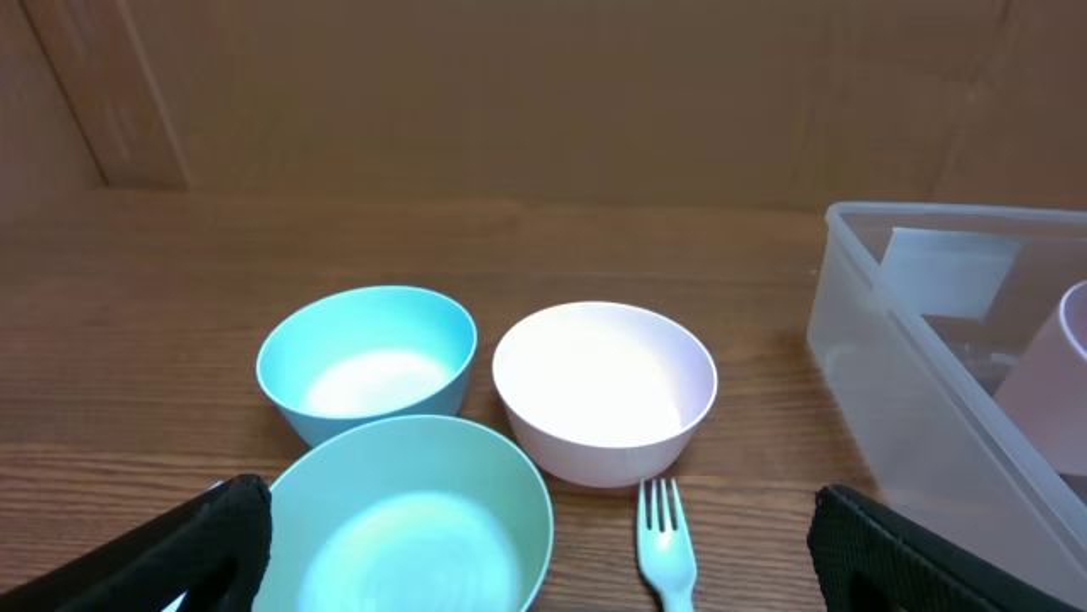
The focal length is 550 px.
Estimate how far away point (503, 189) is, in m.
0.593
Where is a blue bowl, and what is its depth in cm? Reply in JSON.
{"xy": [364, 359], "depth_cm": 36.0}
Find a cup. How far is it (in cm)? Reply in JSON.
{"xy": [1040, 396], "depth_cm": 27.5}
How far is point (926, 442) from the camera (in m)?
0.240
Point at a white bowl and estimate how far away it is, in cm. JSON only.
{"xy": [605, 373], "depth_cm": 34.5}
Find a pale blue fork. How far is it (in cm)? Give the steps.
Pixel: (666, 551)
Opposite edges: (637, 545), (692, 545)
Apparent size = 692 - 637 = 55 px
Physical size ~ 2.4 cm
Depth = focal length * physical size / apparent size = 550 * 2.4 / 55 = 24.0 cm
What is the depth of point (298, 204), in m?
0.588
